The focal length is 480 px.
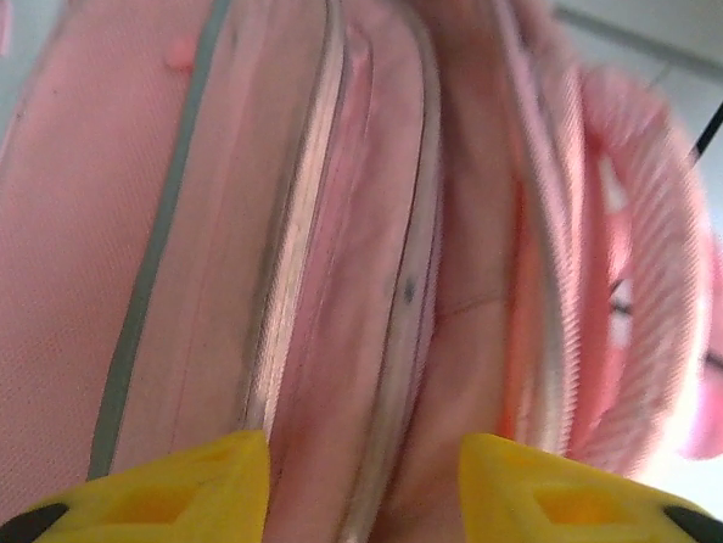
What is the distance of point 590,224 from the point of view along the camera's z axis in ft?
0.480

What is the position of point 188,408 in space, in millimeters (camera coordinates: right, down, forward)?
(-50, 39, 136)

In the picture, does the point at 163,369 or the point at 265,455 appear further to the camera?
the point at 163,369

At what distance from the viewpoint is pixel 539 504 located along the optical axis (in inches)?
2.64

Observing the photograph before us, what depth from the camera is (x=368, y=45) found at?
0.510ft

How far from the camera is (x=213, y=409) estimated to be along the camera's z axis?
13.2cm

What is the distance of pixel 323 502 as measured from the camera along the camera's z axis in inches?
4.61

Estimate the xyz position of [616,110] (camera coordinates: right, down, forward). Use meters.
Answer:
(0.073, -0.046, 0.138)

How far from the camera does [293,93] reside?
0.148 metres

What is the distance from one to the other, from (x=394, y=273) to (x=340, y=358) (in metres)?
0.027

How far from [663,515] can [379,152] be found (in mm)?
110

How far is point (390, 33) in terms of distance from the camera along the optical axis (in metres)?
0.156

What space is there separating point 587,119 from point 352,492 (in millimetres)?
124

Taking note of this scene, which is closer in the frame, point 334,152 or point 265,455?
point 265,455

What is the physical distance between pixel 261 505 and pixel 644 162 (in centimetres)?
12.6

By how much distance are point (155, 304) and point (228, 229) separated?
0.033 m

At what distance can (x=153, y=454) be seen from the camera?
0.447ft

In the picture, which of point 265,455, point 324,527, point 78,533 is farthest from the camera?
point 324,527

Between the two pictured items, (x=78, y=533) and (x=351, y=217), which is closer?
(x=78, y=533)

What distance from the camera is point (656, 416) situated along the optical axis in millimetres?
112

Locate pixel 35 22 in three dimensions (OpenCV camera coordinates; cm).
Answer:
(-13.7, -10.5, 20.1)

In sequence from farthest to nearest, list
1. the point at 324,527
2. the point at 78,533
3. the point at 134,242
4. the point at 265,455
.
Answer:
1. the point at 134,242
2. the point at 324,527
3. the point at 265,455
4. the point at 78,533

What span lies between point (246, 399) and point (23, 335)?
0.299 feet
